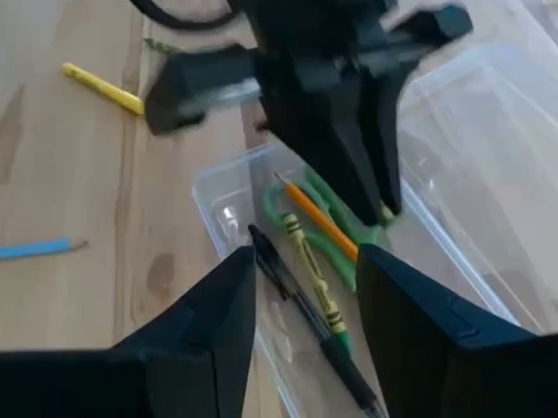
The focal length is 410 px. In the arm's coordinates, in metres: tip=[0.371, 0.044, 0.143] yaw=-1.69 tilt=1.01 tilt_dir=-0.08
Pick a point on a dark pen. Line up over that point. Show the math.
Dark pen: at (271, 264)
Where the gripper would land: (298, 389)
Gap right in the image ≈ -0.015 m
Gap up in the image ≈ 0.073 m
Image right, in the arm's axes = (cos(yaw), sin(yaw)) = (cos(-1.69), sin(-1.69)) = (-0.119, -0.993)
Image up, in the arm's axes = (-sin(yaw), cos(yaw)) = (0.993, -0.119)
Move = gap right * image right + gap up * image up = -0.015 * (-0.119, -0.993) + 0.073 * (0.993, -0.119) = (0.074, 0.006) m
Goal = tip + move = (0.371, 0.044) + (0.074, 0.006) = (0.445, 0.050) m
Distance to move = sqrt(0.074^2 + 0.006^2) = 0.074 m
Lined up to begin with (within 0.02 m)? 0.074 >= 0.02, so no
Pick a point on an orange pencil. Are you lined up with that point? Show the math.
Orange pencil: at (296, 194)
Where the gripper would land: (298, 389)
Gap right in the image ≈ 0.003 m
Gap up in the image ≈ 0.118 m
Image right, in the arm's axes = (cos(yaw), sin(yaw)) = (cos(-1.69), sin(-1.69)) = (-0.119, -0.993)
Image up, in the arm's axes = (-sin(yaw), cos(yaw)) = (0.993, -0.119)
Move = gap right * image right + gap up * image up = 0.003 * (-0.119, -0.993) + 0.118 * (0.993, -0.119) = (0.117, -0.017) m
Goal = tip + move = (0.371, 0.044) + (0.117, -0.017) = (0.488, 0.027) m
Distance to move = sqrt(0.117^2 + (-0.017)^2) = 0.118 m
Lined up (within 0.02 m)? 0.118 >= 0.02, so no
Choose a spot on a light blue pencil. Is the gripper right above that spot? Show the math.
Light blue pencil: at (48, 247)
Where the gripper would land: (298, 389)
Gap right in the image ≈ -0.167 m
Gap up in the image ≈ 0.087 m
Image right, in the arm's axes = (cos(yaw), sin(yaw)) = (cos(-1.69), sin(-1.69)) = (-0.119, -0.993)
Image up, in the arm's axes = (-sin(yaw), cos(yaw)) = (0.993, -0.119)
Move = gap right * image right + gap up * image up = -0.167 * (-0.119, -0.993) + 0.087 * (0.993, -0.119) = (0.106, 0.155) m
Goal = tip + move = (0.371, 0.044) + (0.106, 0.155) = (0.477, 0.199) m
Distance to move = sqrt(0.106^2 + 0.155^2) = 0.188 m
Lined up (within 0.02 m)? 0.188 >= 0.02, so no
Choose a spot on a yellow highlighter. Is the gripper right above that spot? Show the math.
Yellow highlighter: at (122, 96)
Where the gripper would land: (298, 389)
Gap right in the image ≈ -0.141 m
Gap up in the image ≈ 0.225 m
Image right, in the arm's axes = (cos(yaw), sin(yaw)) = (cos(-1.69), sin(-1.69)) = (-0.119, -0.993)
Image up, in the arm's axes = (-sin(yaw), cos(yaw)) = (0.993, -0.119)
Move = gap right * image right + gap up * image up = -0.141 * (-0.119, -0.993) + 0.225 * (0.993, -0.119) = (0.240, 0.113) m
Goal = tip + move = (0.371, 0.044) + (0.240, 0.113) = (0.611, 0.157) m
Distance to move = sqrt(0.240^2 + 0.113^2) = 0.265 m
Lined up (within 0.02 m)? 0.265 >= 0.02, so no
